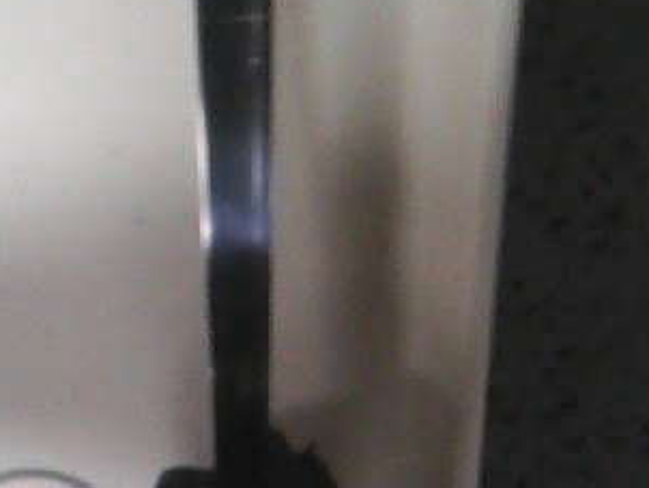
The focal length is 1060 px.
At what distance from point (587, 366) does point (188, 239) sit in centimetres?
5.0

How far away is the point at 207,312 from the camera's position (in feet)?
0.396

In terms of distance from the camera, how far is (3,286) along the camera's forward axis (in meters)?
0.119

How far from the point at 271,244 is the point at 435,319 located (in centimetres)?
2.1

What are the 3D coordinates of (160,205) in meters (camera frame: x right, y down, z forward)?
(-0.018, -0.004, 0.117)

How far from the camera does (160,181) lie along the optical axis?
0.117 m

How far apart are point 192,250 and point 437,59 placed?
0.034 meters

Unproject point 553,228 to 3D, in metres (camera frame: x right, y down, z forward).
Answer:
(0.026, -0.002, 0.123)

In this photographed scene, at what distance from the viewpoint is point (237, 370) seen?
11.7 cm

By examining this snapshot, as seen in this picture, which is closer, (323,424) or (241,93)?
(241,93)

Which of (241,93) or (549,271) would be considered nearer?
(241,93)

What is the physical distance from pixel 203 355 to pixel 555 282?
42 mm

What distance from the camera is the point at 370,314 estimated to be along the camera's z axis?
0.403 ft

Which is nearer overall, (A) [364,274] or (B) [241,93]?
(B) [241,93]

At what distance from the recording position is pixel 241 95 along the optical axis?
99mm

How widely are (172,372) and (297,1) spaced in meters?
0.045

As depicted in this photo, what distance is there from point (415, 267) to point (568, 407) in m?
0.027

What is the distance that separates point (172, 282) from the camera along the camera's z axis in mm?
120

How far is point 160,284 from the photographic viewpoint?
120 mm

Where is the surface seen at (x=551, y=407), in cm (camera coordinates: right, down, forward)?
(2.7, 2.0, 13.0)

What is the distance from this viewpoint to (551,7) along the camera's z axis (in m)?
0.115
